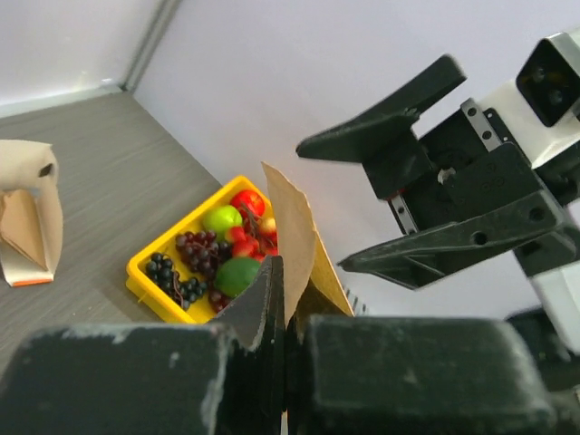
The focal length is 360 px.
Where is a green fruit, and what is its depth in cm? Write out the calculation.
Position in the image: (236, 274)
Opposite edges: (223, 293), (247, 257)
Size in pixels = sqrt((247 - 223)**2 + (293 - 257)**2) = 43 px
Actual size ~ 7.0 cm
Depth = focal length * actual size / size in pixels = 360 * 7.0 / 43 = 58.6 cm
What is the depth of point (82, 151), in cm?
63.8
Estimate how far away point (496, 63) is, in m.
0.600
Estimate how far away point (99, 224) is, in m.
0.579
